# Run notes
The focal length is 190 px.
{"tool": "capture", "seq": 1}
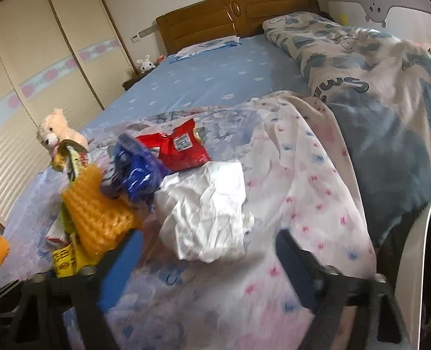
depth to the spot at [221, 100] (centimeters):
55.6
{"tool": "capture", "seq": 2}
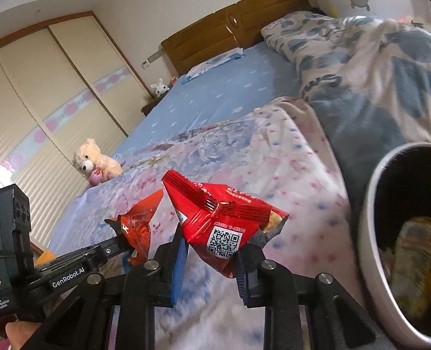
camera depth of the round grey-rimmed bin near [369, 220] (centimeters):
10.4
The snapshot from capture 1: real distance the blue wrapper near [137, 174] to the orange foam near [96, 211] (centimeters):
5.3
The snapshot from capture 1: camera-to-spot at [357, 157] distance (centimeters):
18.1
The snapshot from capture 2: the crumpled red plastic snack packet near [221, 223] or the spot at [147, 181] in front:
crumpled red plastic snack packet near [221, 223]
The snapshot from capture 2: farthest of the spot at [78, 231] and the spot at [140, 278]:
spot at [78, 231]
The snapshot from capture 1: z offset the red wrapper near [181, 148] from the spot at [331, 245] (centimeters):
7.4
